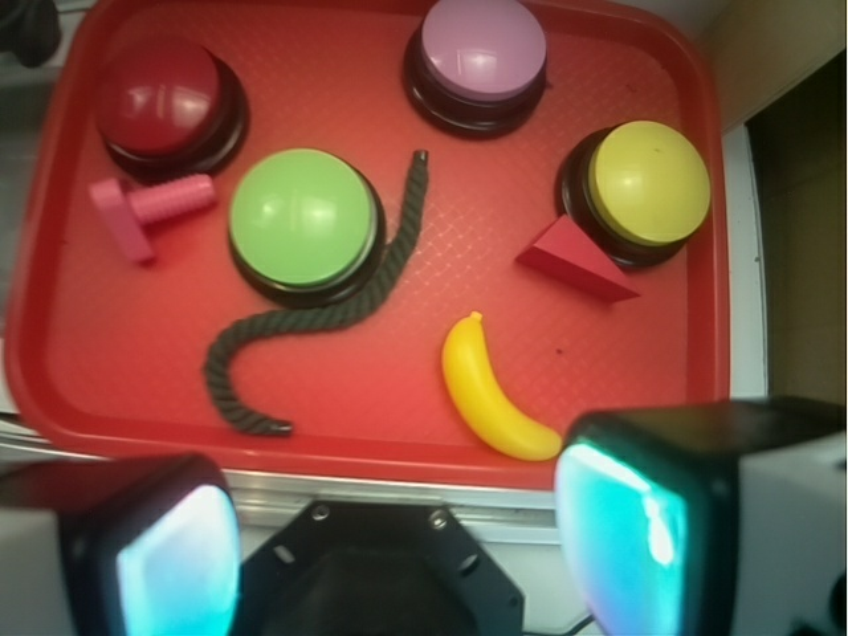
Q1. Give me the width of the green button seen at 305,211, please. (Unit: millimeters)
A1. approximately 73 millimeters

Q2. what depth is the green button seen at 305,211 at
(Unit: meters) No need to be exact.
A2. approximately 0.22 meters

